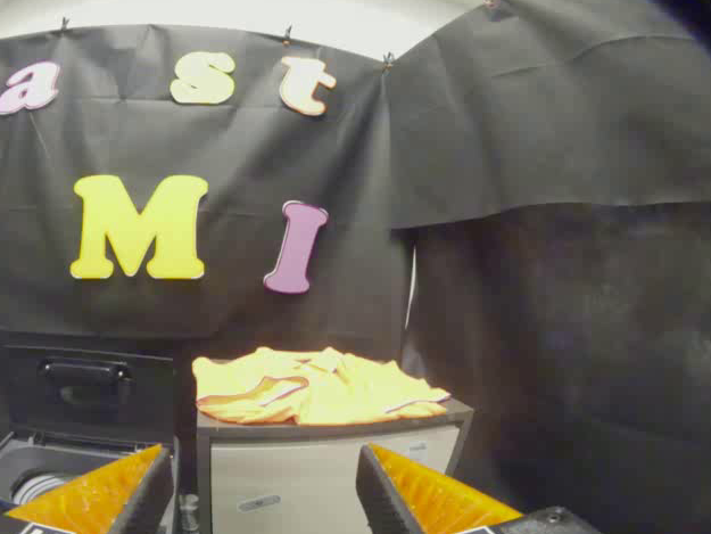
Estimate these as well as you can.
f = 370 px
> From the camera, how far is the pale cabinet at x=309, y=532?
Around 41 cm.
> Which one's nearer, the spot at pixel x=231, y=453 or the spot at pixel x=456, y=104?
The spot at pixel x=231, y=453.
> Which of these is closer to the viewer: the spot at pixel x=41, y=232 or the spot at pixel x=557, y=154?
The spot at pixel x=557, y=154.
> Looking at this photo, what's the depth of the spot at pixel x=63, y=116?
Around 72 cm.
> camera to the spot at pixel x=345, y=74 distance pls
Around 108 cm.
